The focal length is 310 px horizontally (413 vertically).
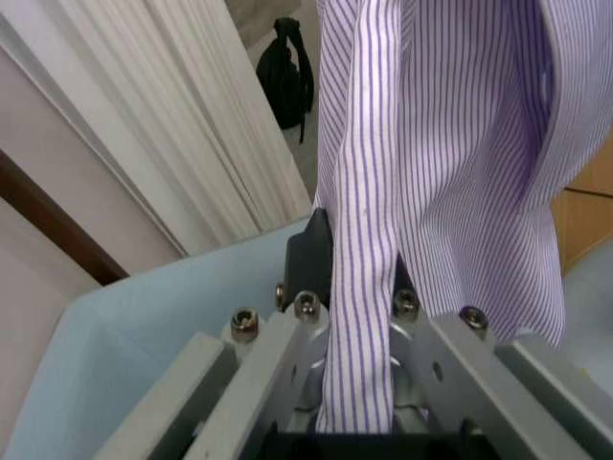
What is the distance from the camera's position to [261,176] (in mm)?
1285

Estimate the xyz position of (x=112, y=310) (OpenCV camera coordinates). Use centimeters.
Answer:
(-36.8, 11.4, 59.1)

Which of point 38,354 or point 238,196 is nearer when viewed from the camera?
point 38,354

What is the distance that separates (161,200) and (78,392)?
0.61 m

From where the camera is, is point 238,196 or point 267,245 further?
point 238,196

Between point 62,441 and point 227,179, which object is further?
point 227,179

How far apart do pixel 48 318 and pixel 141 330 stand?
0.19 m

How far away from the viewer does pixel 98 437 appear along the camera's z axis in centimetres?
49.6

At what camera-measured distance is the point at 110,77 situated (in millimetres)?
843

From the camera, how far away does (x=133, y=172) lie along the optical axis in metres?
0.97

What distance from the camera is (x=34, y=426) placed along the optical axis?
0.46m

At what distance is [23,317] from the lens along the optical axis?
1.865 feet

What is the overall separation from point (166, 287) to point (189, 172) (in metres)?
0.50

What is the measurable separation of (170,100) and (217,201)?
0.32 m

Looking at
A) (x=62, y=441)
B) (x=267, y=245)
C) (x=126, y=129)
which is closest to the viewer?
(x=62, y=441)

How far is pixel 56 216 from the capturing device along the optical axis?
23.07 inches

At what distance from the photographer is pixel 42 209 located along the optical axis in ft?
1.87

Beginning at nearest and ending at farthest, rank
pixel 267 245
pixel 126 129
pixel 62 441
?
1. pixel 62 441
2. pixel 267 245
3. pixel 126 129

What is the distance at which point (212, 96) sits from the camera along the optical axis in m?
1.01

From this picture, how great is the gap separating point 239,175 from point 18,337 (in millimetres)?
758

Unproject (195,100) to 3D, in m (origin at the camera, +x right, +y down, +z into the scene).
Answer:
(-0.347, -0.315, 0.989)

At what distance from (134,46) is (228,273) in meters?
0.58

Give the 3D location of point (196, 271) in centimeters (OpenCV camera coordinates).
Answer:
(-21.6, 6.0, 62.3)
